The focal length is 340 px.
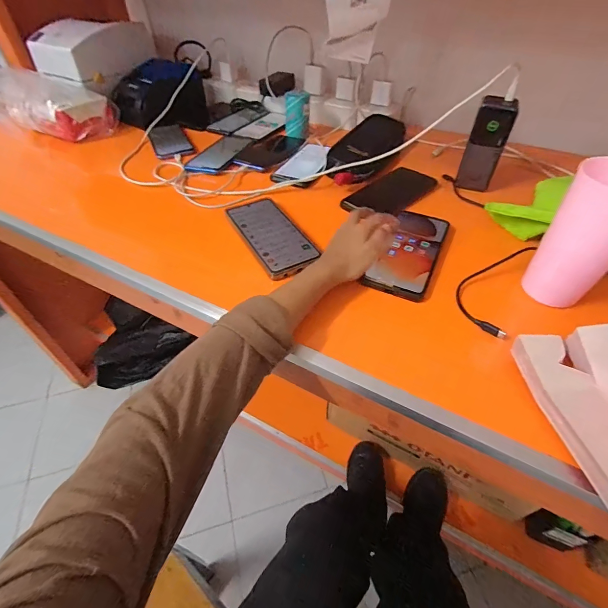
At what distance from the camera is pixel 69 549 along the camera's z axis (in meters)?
0.184

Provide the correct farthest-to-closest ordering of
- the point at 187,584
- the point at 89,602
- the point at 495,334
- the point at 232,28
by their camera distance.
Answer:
the point at 232,28 → the point at 187,584 → the point at 495,334 → the point at 89,602

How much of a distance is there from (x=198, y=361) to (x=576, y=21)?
0.925 meters

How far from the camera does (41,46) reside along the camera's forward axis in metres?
0.786

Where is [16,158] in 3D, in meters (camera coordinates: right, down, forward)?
(-0.674, -0.341, 0.795)

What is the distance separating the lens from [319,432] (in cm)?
104.0

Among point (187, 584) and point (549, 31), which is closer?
point (187, 584)

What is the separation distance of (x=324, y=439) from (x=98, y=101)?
1.055 metres

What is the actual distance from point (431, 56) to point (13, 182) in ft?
3.356

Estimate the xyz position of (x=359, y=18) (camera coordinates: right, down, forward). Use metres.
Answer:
(0.068, -0.351, 0.417)

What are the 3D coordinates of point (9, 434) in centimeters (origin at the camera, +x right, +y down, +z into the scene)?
(-120.1, 53.3, 138.3)

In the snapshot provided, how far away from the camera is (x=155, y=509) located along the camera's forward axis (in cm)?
22.1

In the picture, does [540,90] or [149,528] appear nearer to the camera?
[149,528]

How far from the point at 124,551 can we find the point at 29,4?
111.9 centimetres

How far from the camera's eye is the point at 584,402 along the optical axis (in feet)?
1.010

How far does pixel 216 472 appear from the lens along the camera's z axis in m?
1.066

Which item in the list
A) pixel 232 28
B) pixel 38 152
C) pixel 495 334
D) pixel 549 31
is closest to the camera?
pixel 495 334

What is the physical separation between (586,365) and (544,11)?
747 mm

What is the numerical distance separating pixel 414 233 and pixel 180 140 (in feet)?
2.097

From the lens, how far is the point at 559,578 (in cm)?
74.3

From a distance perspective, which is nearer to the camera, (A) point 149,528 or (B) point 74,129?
(A) point 149,528

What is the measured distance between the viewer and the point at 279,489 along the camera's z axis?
107.1cm

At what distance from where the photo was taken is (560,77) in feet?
2.315
